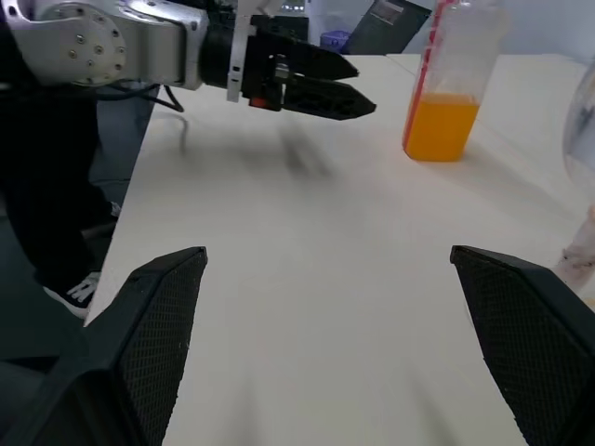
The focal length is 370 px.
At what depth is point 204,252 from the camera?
0.101 metres

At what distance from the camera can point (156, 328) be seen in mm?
69

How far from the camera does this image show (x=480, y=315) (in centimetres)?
9.0

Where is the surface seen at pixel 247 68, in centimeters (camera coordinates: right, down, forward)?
(-3.7, -12.4, 28.9)

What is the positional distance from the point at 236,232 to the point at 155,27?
167mm

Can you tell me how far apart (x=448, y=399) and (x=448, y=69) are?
10.45 inches

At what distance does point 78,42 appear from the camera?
10.24 inches

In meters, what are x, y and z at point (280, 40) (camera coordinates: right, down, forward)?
(-0.011, -0.146, 0.289)

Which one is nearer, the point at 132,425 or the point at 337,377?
the point at 132,425

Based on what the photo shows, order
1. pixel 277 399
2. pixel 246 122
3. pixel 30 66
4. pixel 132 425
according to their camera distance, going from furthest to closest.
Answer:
pixel 246 122 → pixel 30 66 → pixel 277 399 → pixel 132 425

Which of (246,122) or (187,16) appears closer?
(187,16)

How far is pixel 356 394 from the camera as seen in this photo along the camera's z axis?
6.64 inches

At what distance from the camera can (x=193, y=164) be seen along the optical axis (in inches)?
12.83

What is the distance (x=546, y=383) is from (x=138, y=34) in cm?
31.2

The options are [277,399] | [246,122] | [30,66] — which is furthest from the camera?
[246,122]

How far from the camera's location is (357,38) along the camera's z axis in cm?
109.3

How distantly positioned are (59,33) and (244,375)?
0.864ft

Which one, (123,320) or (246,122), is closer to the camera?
(123,320)

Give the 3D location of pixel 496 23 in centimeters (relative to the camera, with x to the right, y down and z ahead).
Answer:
(16.6, -16.4, 29.6)

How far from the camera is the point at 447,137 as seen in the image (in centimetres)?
34.3

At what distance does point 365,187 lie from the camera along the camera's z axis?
0.311 m

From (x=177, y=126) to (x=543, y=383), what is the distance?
38.7cm

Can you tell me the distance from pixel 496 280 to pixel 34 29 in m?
0.318
